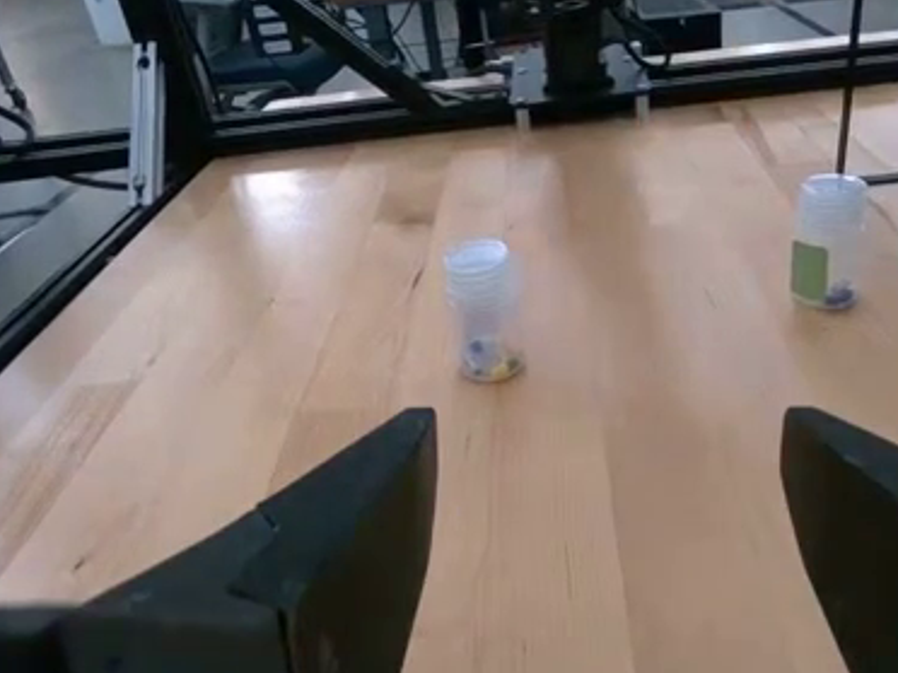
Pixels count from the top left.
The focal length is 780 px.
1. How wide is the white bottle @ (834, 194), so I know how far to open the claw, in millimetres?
31 mm.
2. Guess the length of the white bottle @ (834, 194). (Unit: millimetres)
66 mm.
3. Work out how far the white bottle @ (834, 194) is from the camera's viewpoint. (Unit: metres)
0.372 m.
